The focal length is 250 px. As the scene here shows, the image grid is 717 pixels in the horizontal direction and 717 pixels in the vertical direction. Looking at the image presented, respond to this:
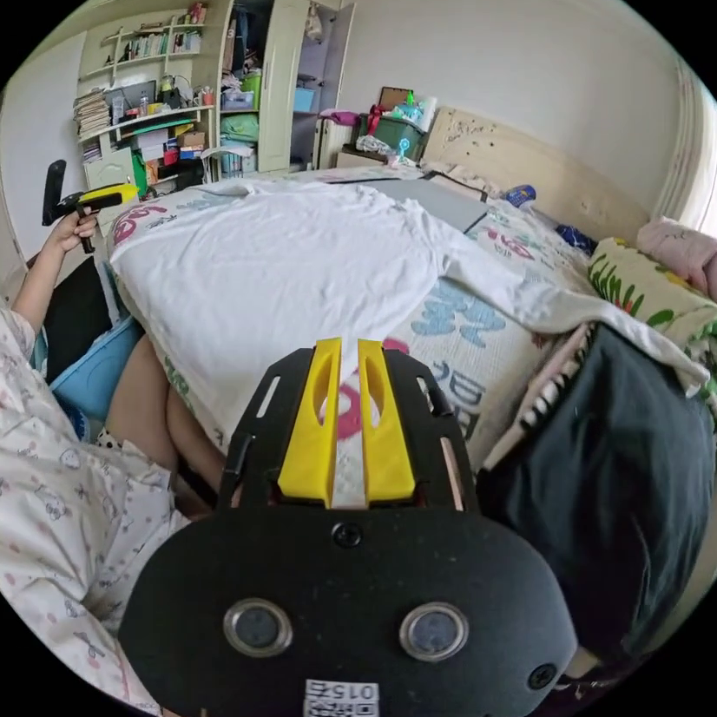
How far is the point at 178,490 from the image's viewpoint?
0.559m

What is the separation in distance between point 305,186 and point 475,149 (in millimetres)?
2396

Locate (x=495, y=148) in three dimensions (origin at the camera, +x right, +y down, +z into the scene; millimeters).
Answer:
(1472, -2180, 1792)

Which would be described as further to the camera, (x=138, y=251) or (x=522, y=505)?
(x=138, y=251)

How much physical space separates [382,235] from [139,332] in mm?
920

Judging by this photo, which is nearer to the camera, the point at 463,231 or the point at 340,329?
the point at 340,329

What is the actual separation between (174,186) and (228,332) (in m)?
3.581

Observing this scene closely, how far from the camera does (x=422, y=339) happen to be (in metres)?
0.405

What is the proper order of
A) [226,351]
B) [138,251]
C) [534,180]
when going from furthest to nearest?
[534,180]
[138,251]
[226,351]

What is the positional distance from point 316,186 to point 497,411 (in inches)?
38.46

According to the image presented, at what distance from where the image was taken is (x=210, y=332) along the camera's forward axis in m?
0.309

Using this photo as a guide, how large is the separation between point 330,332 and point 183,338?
0.707 feet

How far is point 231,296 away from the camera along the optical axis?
35.5 cm

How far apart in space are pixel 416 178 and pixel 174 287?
6.352 feet

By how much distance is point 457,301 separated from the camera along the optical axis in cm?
49.2

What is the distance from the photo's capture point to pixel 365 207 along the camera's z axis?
2.280 feet

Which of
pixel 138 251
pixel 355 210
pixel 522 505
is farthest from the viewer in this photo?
pixel 355 210

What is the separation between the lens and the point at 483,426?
31.3 cm

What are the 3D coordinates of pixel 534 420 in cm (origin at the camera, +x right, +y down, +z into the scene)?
(19.7, 7.0, 23.4)

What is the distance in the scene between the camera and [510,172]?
184.6 cm

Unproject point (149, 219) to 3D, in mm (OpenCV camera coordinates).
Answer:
(-681, -452, 550)

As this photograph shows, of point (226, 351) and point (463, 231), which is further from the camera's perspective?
point (463, 231)

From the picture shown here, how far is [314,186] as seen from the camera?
2.703 ft
